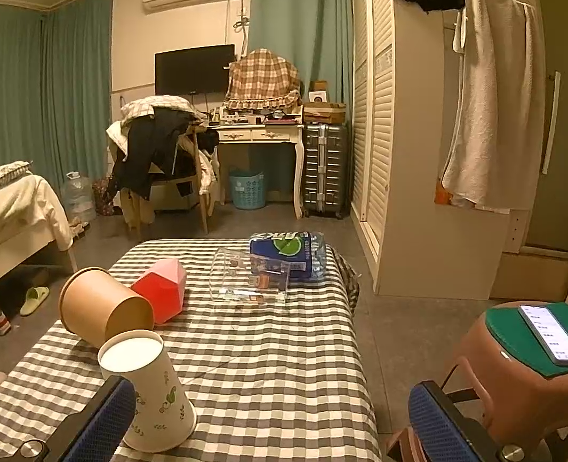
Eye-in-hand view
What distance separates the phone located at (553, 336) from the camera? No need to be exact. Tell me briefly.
The z-distance from the camera to the phone located at (553, 336) is 15 in.

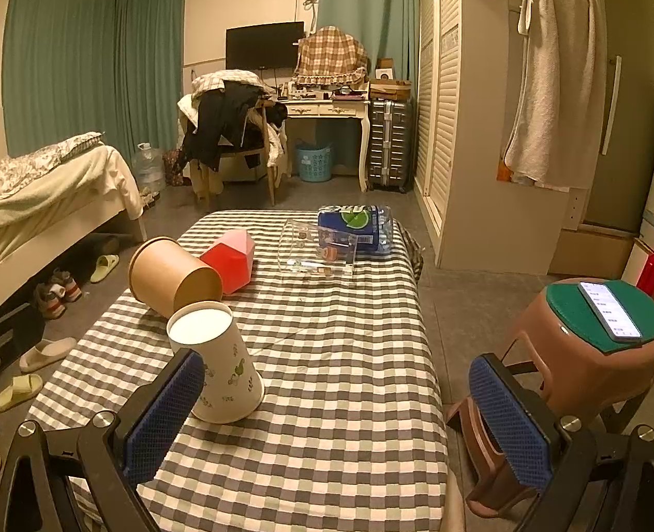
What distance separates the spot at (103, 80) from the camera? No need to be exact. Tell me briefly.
The z-distance from the camera to the spot at (103, 80) is 95 in.

